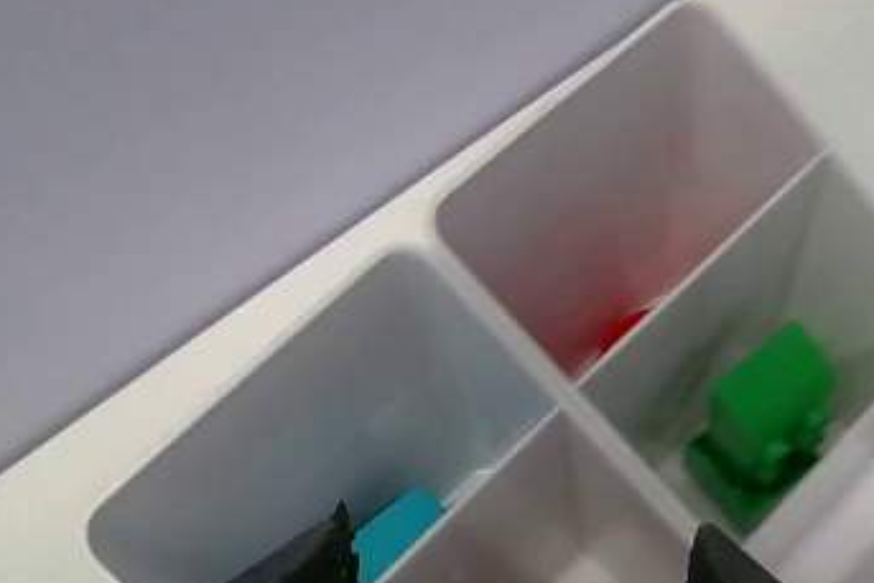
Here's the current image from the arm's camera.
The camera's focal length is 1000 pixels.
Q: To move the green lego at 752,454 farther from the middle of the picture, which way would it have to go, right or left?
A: right
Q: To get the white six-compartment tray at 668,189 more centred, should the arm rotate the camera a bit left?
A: no
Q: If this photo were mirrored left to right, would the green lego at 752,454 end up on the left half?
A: yes
